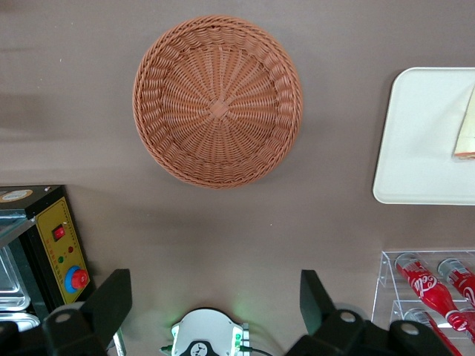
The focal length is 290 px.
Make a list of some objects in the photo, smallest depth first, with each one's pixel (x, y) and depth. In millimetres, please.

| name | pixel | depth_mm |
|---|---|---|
| white rectangular tray | [427, 106] | 529 |
| round brown wicker basket | [217, 100] | 531 |
| red soda bottle | [428, 288] | 550 |
| black and yellow machine | [44, 266] | 551 |
| red soda bottle | [452, 270] | 628 |
| clear acrylic rack | [394, 297] | 696 |

